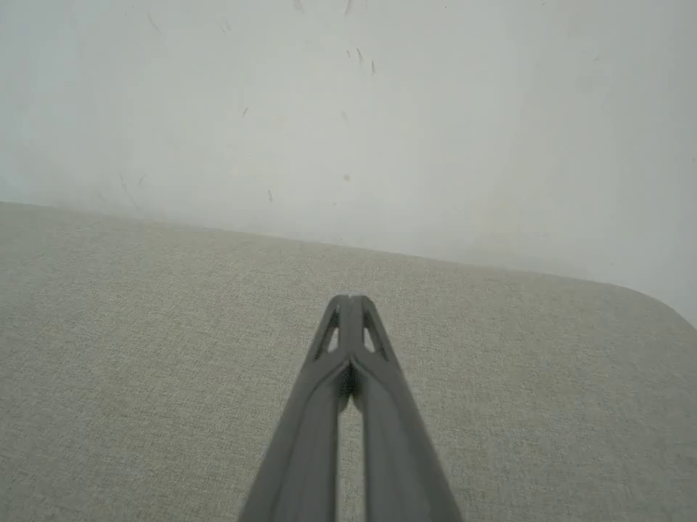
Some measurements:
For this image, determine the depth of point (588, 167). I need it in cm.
About 47.7 cm from the camera.
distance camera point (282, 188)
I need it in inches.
About 23.0 in from the camera.
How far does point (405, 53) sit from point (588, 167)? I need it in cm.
Roughly 28.3 cm.
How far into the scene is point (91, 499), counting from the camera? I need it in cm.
18.5 cm, roughly.
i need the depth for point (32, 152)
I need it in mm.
The depth is 642 mm.
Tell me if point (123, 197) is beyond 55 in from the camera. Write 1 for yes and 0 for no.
0
